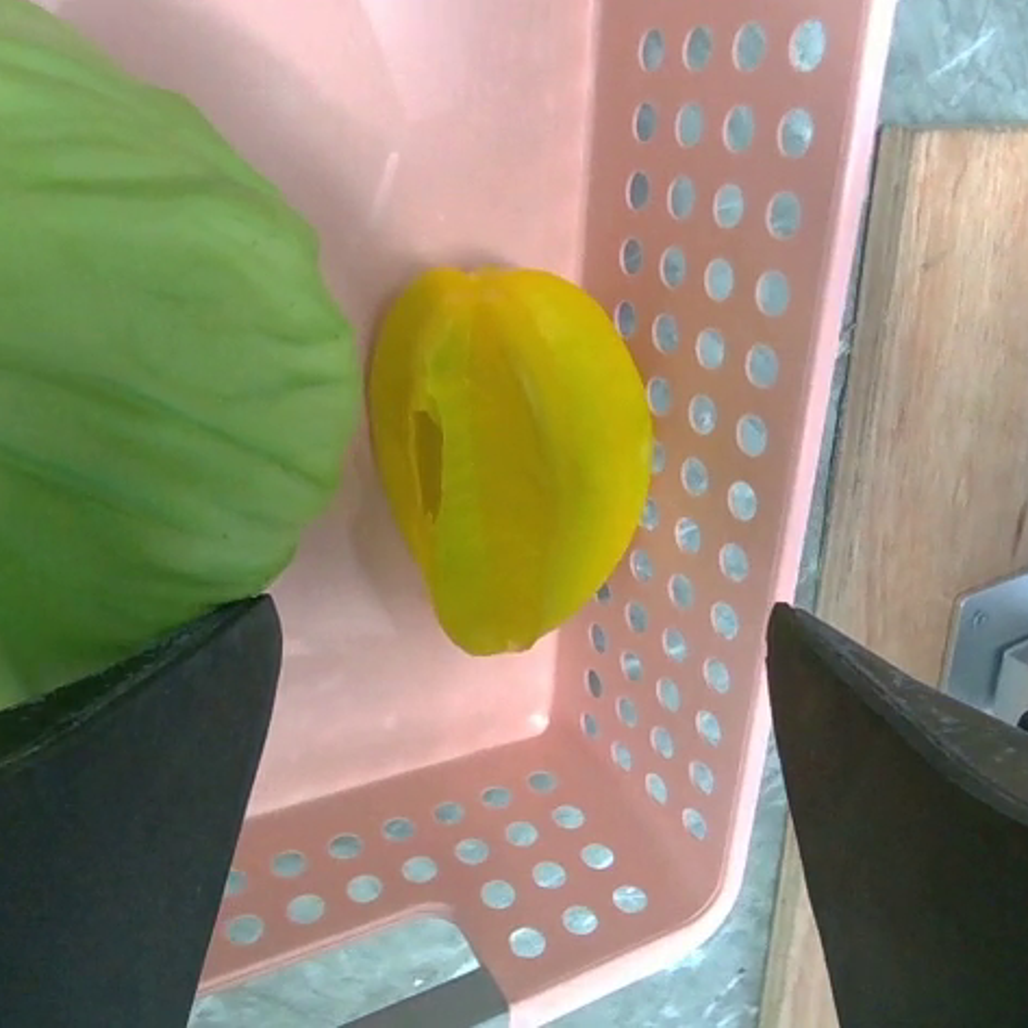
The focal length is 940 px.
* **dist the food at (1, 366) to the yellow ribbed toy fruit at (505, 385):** 3.7 inches.
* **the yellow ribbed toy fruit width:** 2.4 inches.
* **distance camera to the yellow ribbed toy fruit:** 7.2 inches.
